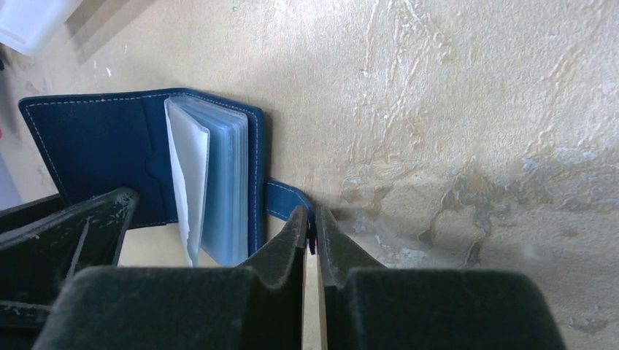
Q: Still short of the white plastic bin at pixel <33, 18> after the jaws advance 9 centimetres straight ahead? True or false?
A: true
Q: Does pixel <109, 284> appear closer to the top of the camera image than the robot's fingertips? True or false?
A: false
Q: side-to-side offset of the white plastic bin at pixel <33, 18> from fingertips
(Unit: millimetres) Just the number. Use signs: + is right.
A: -191
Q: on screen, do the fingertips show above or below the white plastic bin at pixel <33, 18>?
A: below
